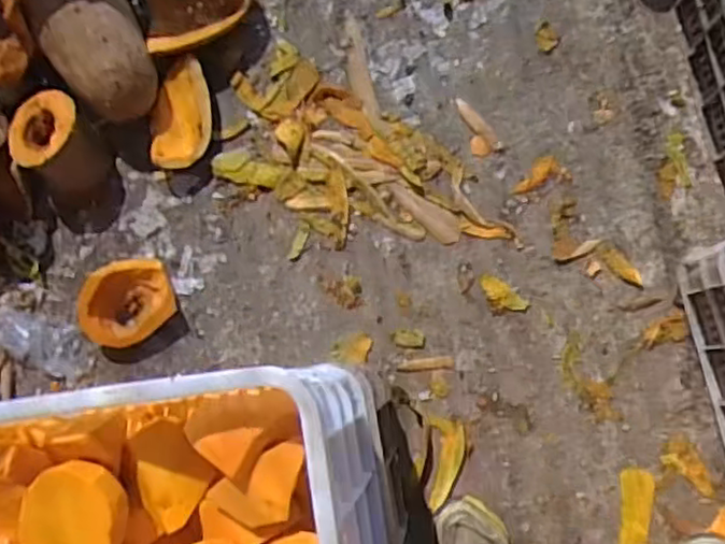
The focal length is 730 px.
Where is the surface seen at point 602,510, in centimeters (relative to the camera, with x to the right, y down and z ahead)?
(32.7, 32.4, 99.2)

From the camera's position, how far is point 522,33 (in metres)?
1.067

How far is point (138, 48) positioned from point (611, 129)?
2.257 feet

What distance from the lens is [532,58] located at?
41.86 inches

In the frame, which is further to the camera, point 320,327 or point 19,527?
point 320,327

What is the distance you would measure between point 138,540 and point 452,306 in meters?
0.561

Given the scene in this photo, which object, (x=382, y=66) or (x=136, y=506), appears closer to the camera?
(x=136, y=506)

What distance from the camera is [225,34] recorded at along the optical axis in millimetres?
1117

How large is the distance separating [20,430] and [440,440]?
0.569 metres

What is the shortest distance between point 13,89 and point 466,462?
85.9cm

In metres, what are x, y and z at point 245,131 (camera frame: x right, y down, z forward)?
(-0.178, -0.214, 1.109)

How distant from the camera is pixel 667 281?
1015 mm

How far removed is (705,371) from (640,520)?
8.71 inches

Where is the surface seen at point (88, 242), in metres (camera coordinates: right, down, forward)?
(-0.420, -0.045, 1.118)

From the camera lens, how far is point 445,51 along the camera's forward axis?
3.562 ft

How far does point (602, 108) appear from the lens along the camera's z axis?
3.437 feet

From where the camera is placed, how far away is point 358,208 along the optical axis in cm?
107.4

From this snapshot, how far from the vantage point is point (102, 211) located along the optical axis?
1.116 meters

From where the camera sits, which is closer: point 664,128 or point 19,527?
point 19,527

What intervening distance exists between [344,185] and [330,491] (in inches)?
24.10

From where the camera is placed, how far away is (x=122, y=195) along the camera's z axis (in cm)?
111.9
